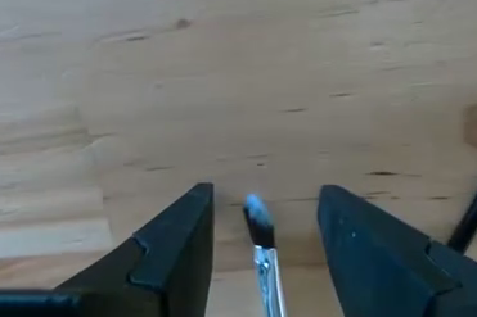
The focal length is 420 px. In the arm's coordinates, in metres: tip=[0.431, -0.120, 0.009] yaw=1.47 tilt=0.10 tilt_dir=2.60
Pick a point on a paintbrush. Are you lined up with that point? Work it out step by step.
Paintbrush: pixel (256, 212)
Spot straight below the gripper: (267, 202)
Error right in the image: about -0.003 m
Error up in the image: about -0.002 m
Image right, in the arm's axes = (cos(yaw), sin(yaw)) = (cos(1.47), sin(1.47)) = (0.101, 0.995)
Image up, in the arm's axes = (-sin(yaw), cos(yaw)) = (-0.995, 0.101)
Move = error right * image right + error up * image up = -0.003 * (0.101, 0.995) + (-0.002) * (-0.995, 0.101) = (0.002, -0.003) m
Goal = tip + move = (0.431, -0.120) + (0.002, -0.003) = (0.433, -0.123) m
Distance to move = sqrt(0.002^2 + (-0.003)^2) = 0.004 m
Lined up (within 0.02 m)? 0.004 < 0.02, so yes
